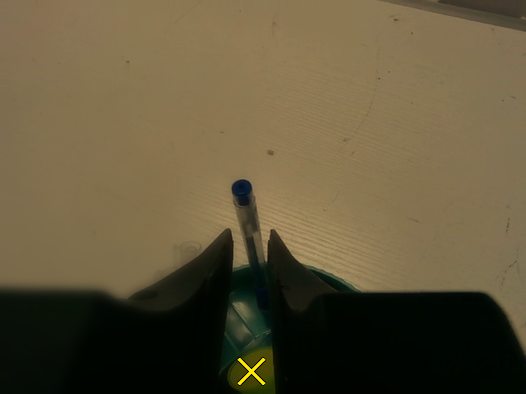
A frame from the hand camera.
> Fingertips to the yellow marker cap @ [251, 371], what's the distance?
~60 mm
